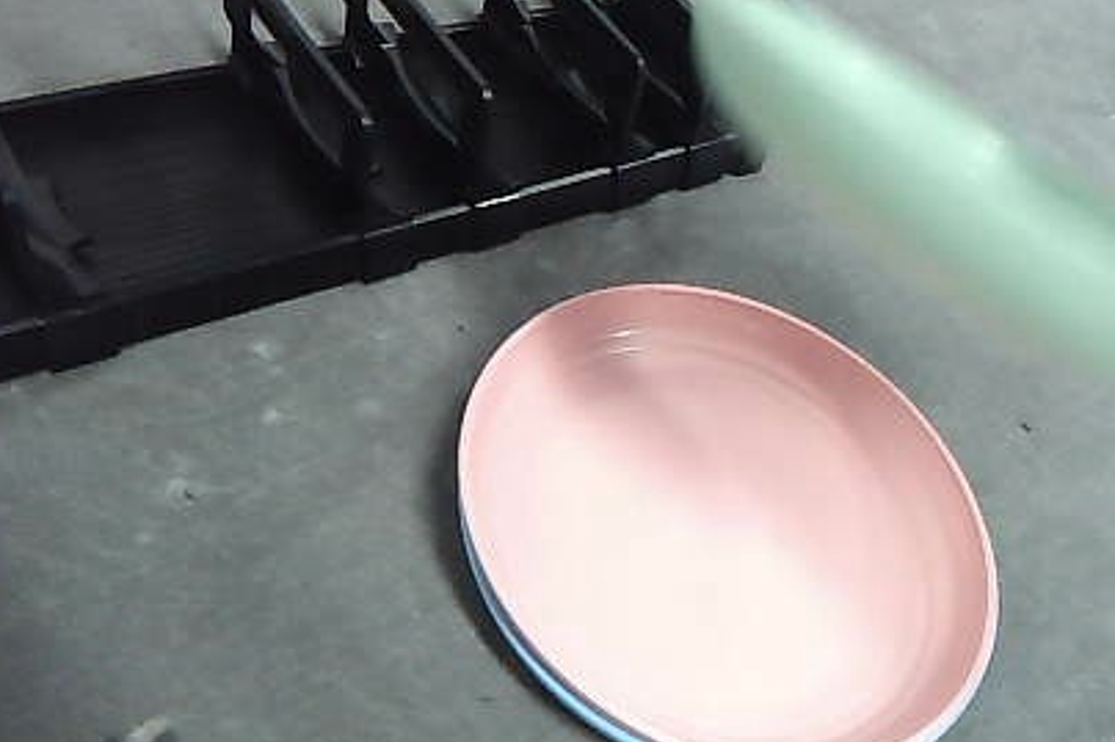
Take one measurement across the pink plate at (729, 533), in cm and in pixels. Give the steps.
Real size ≈ 20.1 cm
Opposite edges: (522, 327), (934, 739)
Apparent size = √((934 - 522)² + (739 - 327)²) = 583 px
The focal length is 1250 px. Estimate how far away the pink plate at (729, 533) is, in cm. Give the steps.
Distance = focal length · real size / apparent size = 1250 · 20.1 / 583 = 43.1 cm
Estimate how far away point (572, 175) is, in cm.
54.3
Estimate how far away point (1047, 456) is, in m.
0.55
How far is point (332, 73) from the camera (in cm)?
45.1
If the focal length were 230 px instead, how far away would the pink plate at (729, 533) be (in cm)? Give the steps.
Distance = focal length · real size / apparent size = 230 · 20.1 / 583 = 7.9 cm
